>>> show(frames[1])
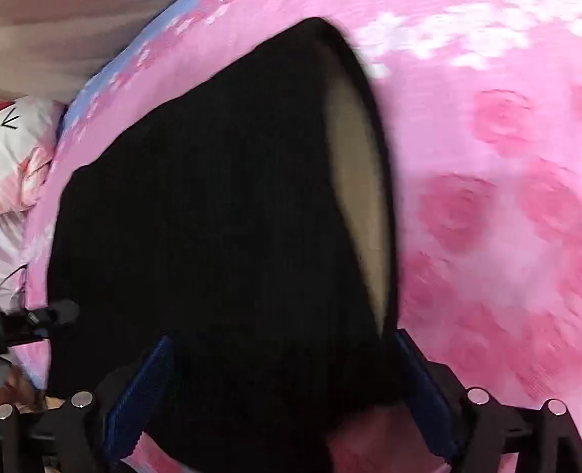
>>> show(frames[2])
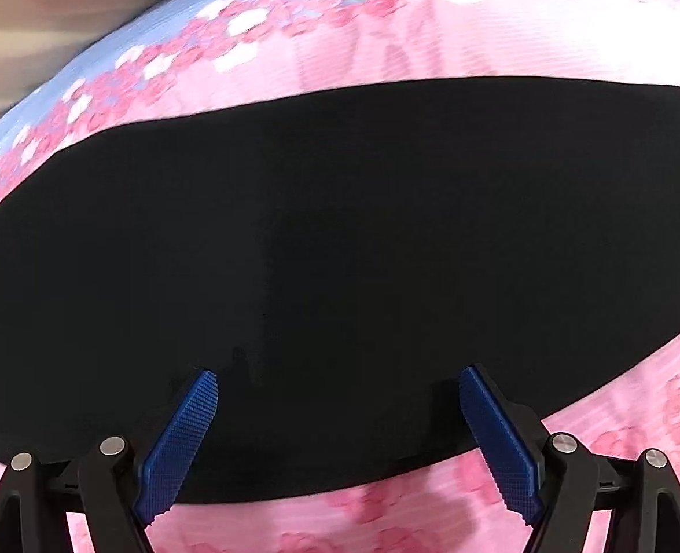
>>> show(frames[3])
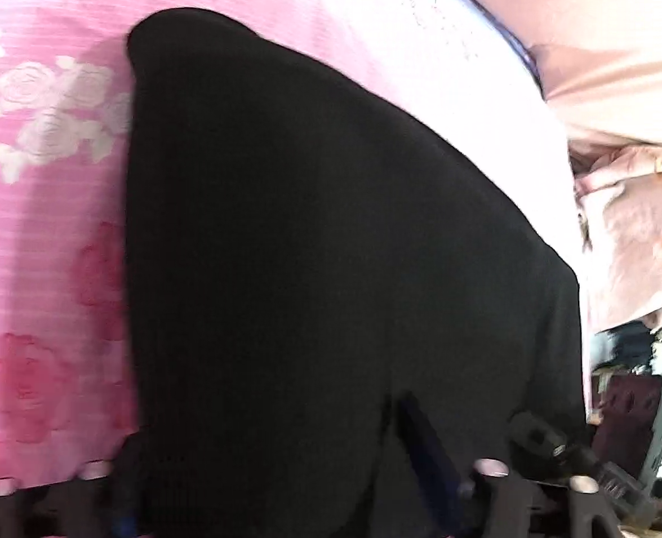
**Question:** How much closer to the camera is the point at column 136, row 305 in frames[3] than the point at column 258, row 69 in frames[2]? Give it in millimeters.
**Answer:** 124 mm.

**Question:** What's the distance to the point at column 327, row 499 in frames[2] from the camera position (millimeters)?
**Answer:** 127 mm.

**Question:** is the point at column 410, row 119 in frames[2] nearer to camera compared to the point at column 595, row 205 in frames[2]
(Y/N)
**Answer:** N.

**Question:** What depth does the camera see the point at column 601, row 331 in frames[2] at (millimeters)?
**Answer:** 123 mm.

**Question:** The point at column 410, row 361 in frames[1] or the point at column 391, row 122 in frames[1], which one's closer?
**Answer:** The point at column 410, row 361 in frames[1].

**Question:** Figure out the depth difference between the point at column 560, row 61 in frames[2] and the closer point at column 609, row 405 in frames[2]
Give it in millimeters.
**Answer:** 60 mm.

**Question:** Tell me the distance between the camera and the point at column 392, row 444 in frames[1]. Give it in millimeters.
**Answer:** 107 mm.

